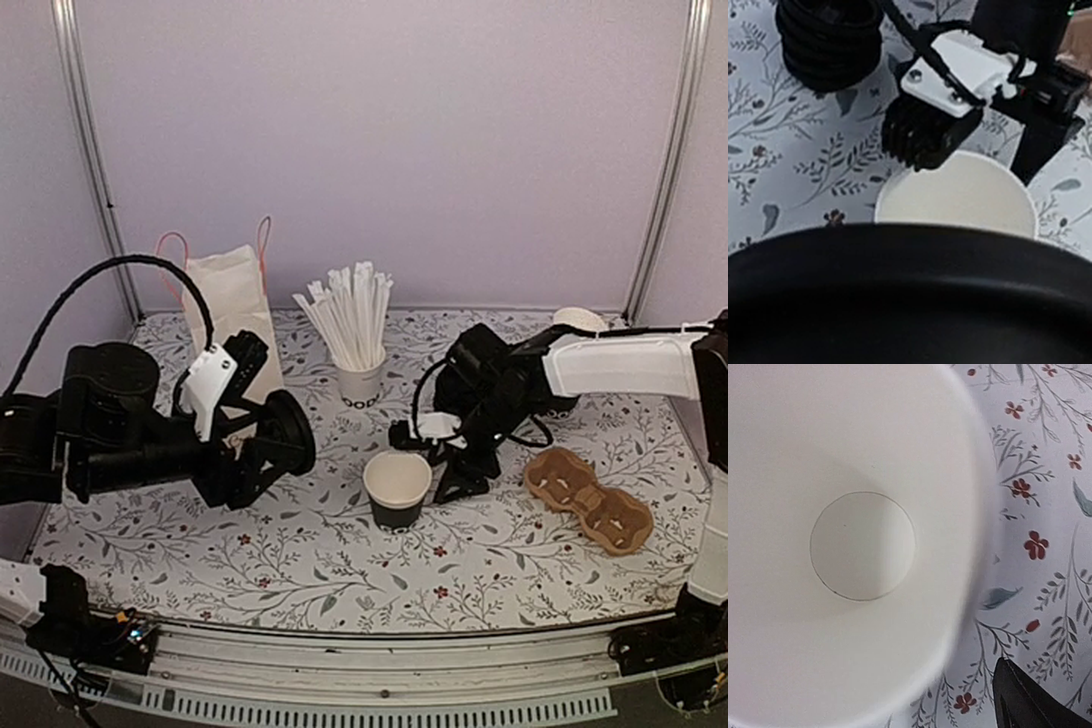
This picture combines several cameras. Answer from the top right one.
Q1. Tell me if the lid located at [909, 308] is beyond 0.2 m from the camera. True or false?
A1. False

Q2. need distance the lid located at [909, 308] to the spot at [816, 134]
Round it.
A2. Around 0.41 m

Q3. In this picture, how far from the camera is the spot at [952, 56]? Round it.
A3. Around 0.29 m

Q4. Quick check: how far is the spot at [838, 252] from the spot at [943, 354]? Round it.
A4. Around 0.02 m

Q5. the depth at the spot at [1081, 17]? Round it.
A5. Around 0.50 m

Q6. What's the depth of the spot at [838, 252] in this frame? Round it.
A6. Around 0.08 m

